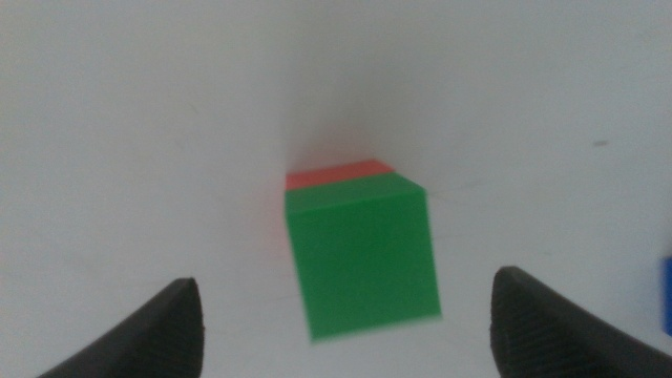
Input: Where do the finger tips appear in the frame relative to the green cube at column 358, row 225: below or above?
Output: below
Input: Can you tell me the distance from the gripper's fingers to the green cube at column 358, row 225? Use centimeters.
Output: ~3.0 cm
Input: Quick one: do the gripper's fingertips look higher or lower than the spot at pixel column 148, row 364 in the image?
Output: higher
